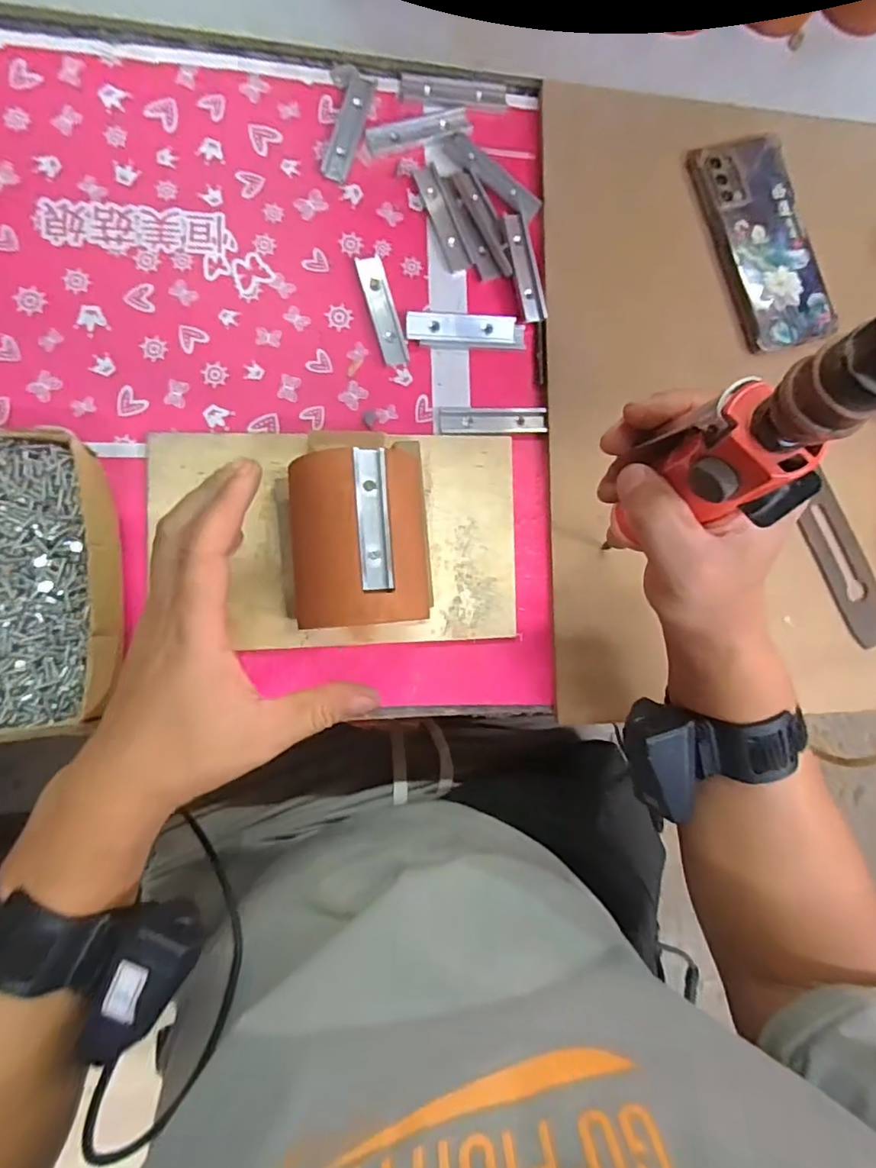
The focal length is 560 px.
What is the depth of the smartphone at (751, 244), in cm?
43.4
